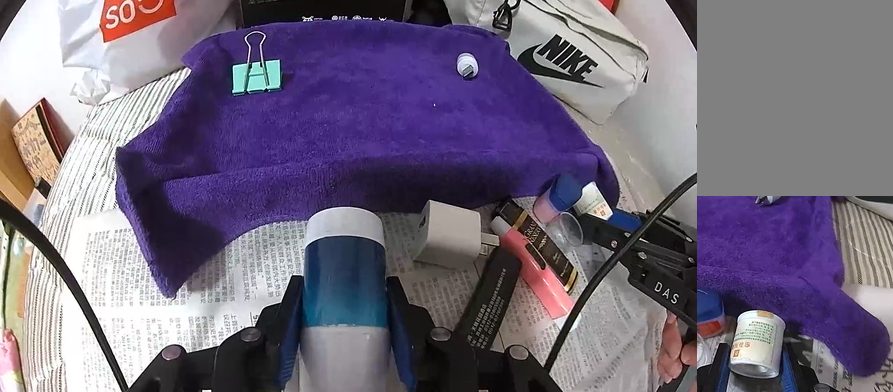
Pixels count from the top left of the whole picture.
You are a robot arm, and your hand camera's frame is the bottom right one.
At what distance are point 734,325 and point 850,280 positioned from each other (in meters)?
0.101

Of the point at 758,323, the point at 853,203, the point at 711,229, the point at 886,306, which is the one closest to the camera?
the point at 758,323

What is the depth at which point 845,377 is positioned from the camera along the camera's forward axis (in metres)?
0.122

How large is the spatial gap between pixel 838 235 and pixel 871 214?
8.0 cm

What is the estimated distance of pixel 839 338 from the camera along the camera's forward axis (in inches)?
4.66

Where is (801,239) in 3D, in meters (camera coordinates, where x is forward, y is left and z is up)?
(0.191, -0.007, 0.051)

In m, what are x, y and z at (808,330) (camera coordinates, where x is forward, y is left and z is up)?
(0.132, -0.009, -0.024)

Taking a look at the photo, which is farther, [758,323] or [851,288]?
[851,288]

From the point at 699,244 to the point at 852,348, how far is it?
16.3 centimetres

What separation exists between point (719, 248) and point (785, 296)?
9.9 cm

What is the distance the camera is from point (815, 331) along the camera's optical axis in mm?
130

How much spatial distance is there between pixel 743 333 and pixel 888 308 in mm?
111

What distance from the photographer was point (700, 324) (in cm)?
11.0

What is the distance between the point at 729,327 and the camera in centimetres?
13.7

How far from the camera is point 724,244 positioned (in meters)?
0.182

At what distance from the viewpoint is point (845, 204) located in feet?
0.839

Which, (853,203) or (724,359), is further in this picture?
(853,203)

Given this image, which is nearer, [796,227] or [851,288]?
[851,288]

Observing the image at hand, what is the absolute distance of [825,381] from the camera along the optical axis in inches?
4.73

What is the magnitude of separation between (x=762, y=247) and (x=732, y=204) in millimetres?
95

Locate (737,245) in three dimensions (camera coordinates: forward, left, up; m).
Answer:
(0.181, 0.052, 0.045)

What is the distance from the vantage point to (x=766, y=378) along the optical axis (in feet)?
0.379

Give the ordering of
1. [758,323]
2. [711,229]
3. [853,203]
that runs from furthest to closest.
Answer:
[853,203] > [711,229] > [758,323]
